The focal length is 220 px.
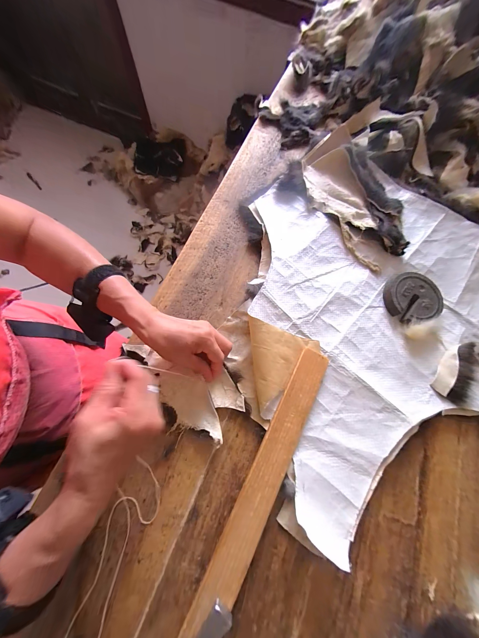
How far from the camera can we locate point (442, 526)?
0.309m

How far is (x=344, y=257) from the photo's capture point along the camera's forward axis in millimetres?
417

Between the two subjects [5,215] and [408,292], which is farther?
[408,292]

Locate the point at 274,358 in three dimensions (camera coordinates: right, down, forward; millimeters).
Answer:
(54, 60, 331)

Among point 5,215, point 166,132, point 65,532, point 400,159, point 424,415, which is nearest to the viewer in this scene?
point 65,532

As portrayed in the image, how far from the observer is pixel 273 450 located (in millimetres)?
308

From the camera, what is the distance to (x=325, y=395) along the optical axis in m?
0.343

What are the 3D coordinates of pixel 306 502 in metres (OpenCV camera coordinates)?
(0.088, 0.240, 0.284)

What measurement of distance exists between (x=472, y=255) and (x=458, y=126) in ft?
0.973

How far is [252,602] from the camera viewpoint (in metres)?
0.269

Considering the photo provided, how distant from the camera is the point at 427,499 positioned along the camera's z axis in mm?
317

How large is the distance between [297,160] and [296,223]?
0.522 ft

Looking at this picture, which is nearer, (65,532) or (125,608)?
(65,532)

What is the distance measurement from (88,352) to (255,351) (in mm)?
414

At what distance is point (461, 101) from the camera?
1.443 feet

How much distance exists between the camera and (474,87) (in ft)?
1.460

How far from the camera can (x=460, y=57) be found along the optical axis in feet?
1.449

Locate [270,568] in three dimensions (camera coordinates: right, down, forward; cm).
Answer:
(4.1, 32.4, 28.2)

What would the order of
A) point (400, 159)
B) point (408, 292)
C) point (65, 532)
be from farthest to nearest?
point (400, 159) → point (408, 292) → point (65, 532)

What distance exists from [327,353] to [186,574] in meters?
0.353

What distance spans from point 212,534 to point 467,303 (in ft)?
1.851

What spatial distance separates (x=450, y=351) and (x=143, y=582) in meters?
0.560

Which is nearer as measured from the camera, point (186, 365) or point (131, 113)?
point (186, 365)
